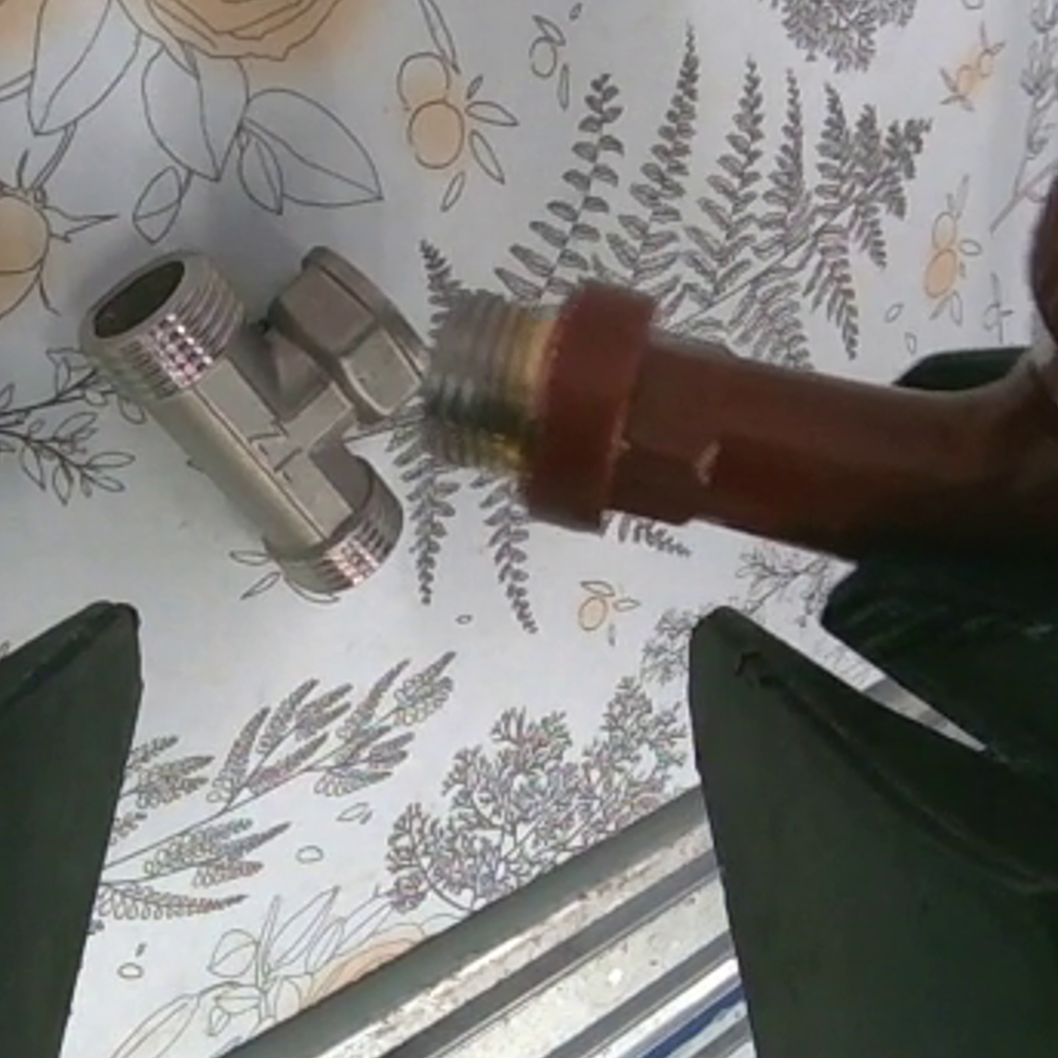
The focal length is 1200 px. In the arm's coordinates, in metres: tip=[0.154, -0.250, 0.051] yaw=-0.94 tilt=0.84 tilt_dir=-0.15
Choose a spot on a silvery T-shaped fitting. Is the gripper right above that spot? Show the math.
Silvery T-shaped fitting: at (262, 398)
Going straight down, the gripper lands at: (276, 557)
Error right in the picture ≈ -0.003 m
Error up in the picture ≈ 0.025 m
Picture right, in the arm's axes = (cos(yaw), sin(yaw)) = (cos(-0.94), sin(-0.94)) = (0.590, -0.808)
Picture up, in the arm's axes = (-sin(yaw), cos(yaw)) = (0.808, 0.590)
Move = error right × picture right + error up × picture up = -0.003 × (0.590, -0.808) + 0.025 × (0.808, 0.590) = (0.018, 0.017) m
New position = tip + move = (0.154, -0.250) + (0.018, 0.017) = (0.172, -0.233) m
Length of the move = √(0.018² + 0.017²) = 0.025 m
Lined up (within 0.02 m)? 0.025 ≥ 0.02, so no
